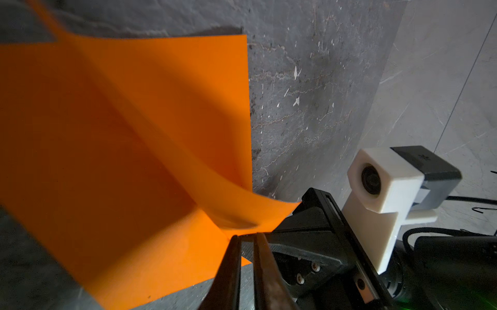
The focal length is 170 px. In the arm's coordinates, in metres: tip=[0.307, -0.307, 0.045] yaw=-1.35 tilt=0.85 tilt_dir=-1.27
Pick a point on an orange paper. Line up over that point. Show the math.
Orange paper: pixel (126, 160)
Spot straight below the gripper: (212, 219)
Gap right in the image ≈ -0.035 m
Gap up in the image ≈ 0.053 m
Image right, in the arm's axes = (cos(yaw), sin(yaw)) = (cos(-1.35), sin(-1.35)) = (0.219, -0.976)
Image up, in the arm's axes = (-sin(yaw), cos(yaw)) = (0.976, 0.219)
Move = gap right × image right + gap up × image up = -0.035 × (0.219, -0.976) + 0.053 × (0.976, 0.219) = (0.044, 0.046) m
Goal = tip + move = (0.307, -0.307) + (0.044, 0.046) = (0.351, -0.261) m
Length of the move = √(0.044² + 0.046²) = 0.064 m
Lined up before moving (within 0.02 m)? 0.064 ≥ 0.02, so no
